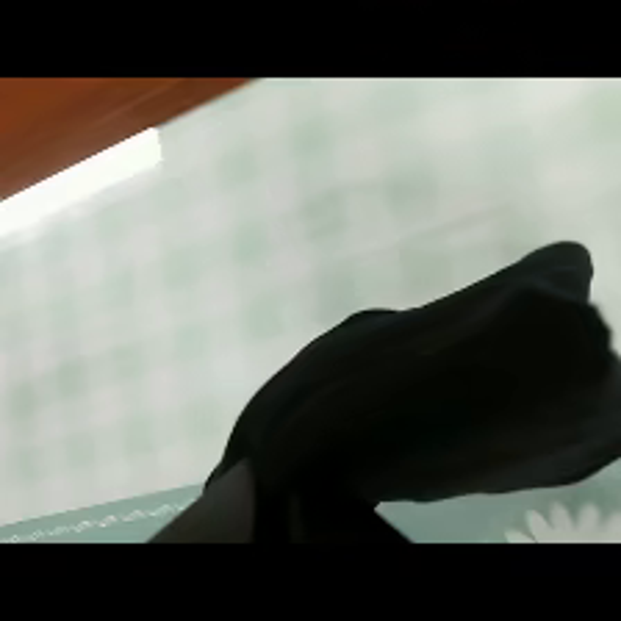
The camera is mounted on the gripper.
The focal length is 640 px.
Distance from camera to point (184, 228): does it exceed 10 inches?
yes
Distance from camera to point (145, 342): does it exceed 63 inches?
no
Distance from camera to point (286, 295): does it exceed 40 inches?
no
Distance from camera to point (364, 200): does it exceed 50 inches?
no
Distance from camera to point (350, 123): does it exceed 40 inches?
no
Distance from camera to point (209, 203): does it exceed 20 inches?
yes
